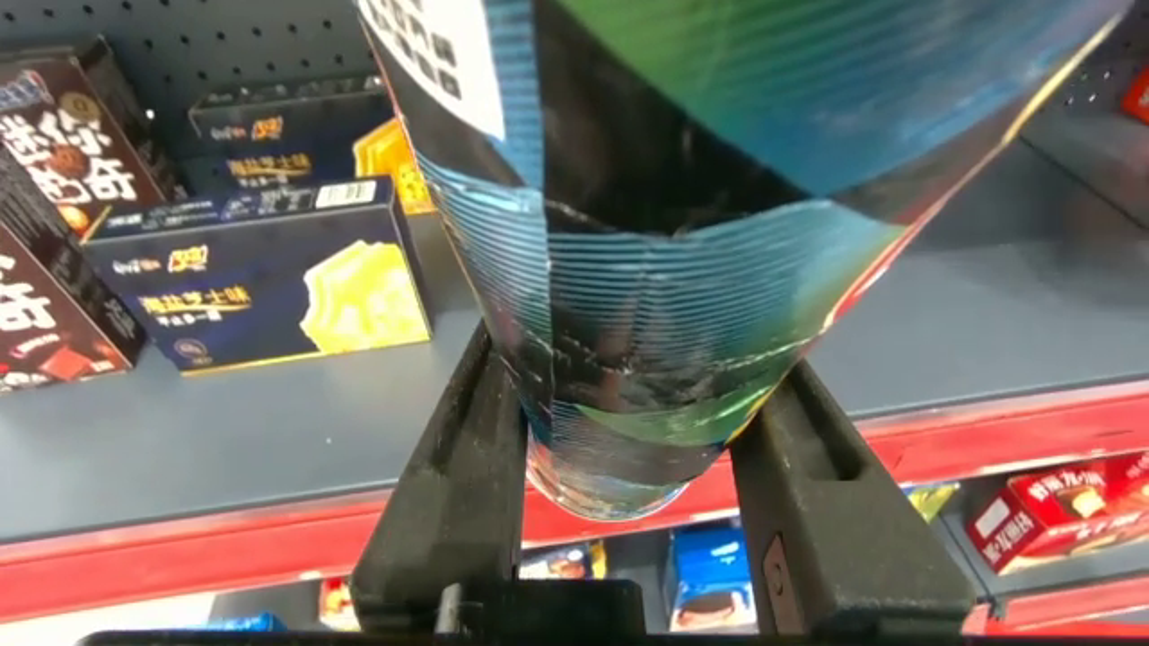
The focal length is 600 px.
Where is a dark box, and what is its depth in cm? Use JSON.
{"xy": [264, 277], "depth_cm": 32.3}
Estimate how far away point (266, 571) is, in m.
0.311
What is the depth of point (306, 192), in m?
0.317
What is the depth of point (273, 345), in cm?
35.8
